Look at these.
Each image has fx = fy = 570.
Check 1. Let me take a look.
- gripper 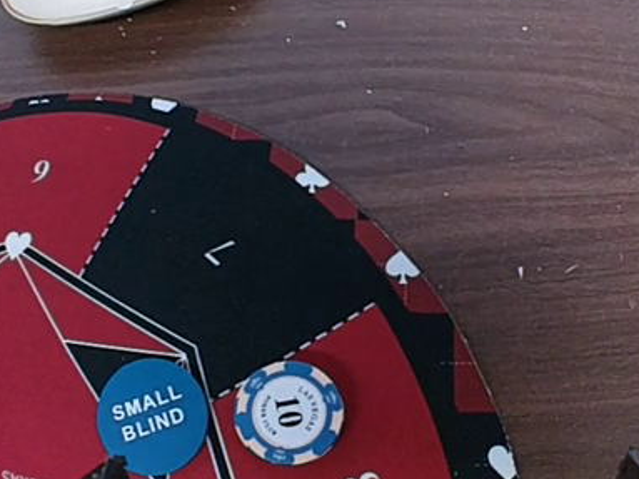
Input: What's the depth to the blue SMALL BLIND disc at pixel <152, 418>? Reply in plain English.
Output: The depth of the blue SMALL BLIND disc at pixel <152, 418> is 21.5 cm.
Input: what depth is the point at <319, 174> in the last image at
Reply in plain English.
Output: The z-distance from the camera to the point at <319, 174> in the last image is 26.1 cm.
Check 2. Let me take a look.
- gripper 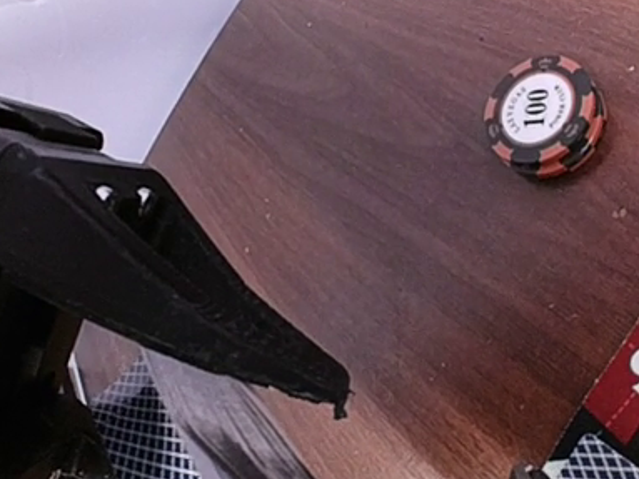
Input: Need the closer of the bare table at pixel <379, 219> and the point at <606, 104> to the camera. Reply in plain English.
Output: Comparing the bare table at pixel <379, 219> with the point at <606, 104>, the nearer to the camera is the point at <606, 104>.
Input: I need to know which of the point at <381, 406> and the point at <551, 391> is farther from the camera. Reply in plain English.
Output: Out of the point at <381, 406> and the point at <551, 391>, the one further from the camera is the point at <381, 406>.
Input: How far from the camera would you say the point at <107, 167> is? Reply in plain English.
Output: The estimated depth of the point at <107, 167> from the camera is 11.4 cm.
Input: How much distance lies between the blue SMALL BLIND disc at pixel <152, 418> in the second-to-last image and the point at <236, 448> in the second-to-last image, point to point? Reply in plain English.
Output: The segment joining the blue SMALL BLIND disc at pixel <152, 418> in the second-to-last image and the point at <236, 448> in the second-to-last image has a length of 3.6 cm.
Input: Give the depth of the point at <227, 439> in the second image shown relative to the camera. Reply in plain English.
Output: The depth of the point at <227, 439> in the second image shown is 9.0 cm.
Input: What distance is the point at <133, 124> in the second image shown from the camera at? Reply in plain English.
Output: As far as I can tell, the point at <133, 124> in the second image shown is 46.3 cm from the camera.
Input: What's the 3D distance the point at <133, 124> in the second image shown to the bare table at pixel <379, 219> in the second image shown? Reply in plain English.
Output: The distance separating the point at <133, 124> in the second image shown and the bare table at pixel <379, 219> in the second image shown is roughly 31.8 cm.
